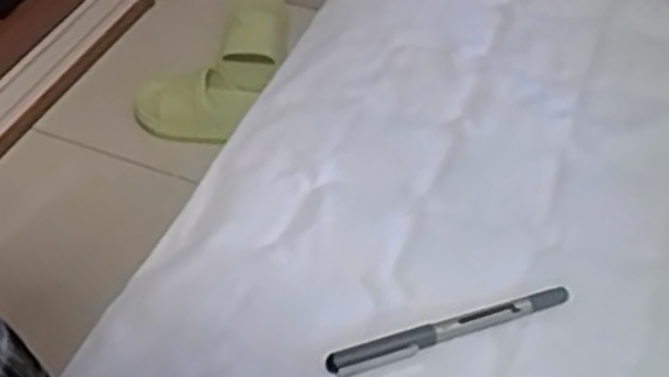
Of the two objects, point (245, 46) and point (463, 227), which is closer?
point (463, 227)

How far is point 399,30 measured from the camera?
68.4 cm

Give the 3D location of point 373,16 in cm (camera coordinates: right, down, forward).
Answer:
(3.1, -13.7, 72.2)

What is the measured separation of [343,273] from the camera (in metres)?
0.518

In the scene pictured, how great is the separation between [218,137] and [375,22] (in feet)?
1.974

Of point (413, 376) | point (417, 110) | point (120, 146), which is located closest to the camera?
point (413, 376)

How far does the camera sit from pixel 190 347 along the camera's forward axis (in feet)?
1.619

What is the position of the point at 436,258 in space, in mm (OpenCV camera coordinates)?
(59, 40, 523)

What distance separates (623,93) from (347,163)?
0.197m

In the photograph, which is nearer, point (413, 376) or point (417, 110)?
point (413, 376)

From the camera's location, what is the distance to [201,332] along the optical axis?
500 millimetres

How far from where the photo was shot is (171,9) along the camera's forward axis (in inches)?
65.79

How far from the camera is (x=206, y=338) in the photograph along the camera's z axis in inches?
19.52

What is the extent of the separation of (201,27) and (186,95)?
39.0 cm

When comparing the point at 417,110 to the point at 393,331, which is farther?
the point at 417,110

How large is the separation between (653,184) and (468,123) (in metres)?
0.124

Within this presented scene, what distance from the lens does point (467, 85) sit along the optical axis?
626mm

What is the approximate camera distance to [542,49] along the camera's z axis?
635 millimetres

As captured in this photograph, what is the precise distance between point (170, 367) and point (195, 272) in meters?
0.068

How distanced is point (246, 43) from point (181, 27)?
1.004 ft

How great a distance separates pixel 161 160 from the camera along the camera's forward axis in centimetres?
129.9

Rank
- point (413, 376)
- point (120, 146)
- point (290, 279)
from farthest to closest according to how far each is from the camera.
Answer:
point (120, 146) → point (290, 279) → point (413, 376)

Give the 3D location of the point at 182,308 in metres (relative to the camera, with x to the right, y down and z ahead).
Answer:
(-0.086, 0.068, 0.514)
